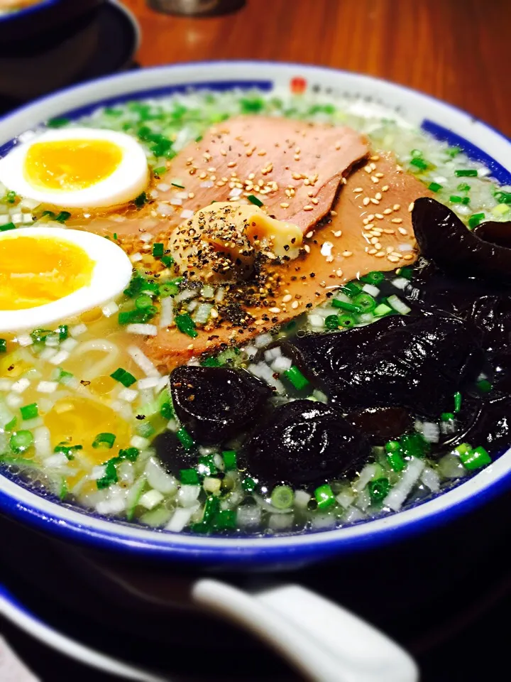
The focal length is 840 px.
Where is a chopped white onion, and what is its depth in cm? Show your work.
Pixel: (404, 484)
Endpoints: (389, 507), (420, 459)
Size in the image = √((420 − 389)² + (507 − 459)²) = 57 px
Physical size ≈ 1.5 cm
Distance from the camera = focal length × physical size / size in the image = 840 × 1.5 / 57 = 22.1 cm
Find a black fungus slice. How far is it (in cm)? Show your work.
Pixel: (396, 364)
Endpoints: (306, 364), (481, 358)
Size in the image = √((481 − 306)² + (364 − 358)²) = 175 px
Physical size ≈ 4.9 cm
Distance from the camera = focal length × physical size / size in the image = 840 × 4.9 / 175 = 23.5 cm
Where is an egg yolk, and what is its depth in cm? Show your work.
Pixel: (70, 163)
Endpoints: (24, 170), (121, 157)
Size in the image = √((121 − 24)² + (170 − 157)²) = 98 px
Physical size ≈ 3.7 cm
Distance from the camera = focal length × physical size / size in the image = 840 × 3.7 / 98 = 31.7 cm
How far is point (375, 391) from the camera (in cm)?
23.1
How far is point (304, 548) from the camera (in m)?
0.199
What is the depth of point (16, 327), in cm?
25.1
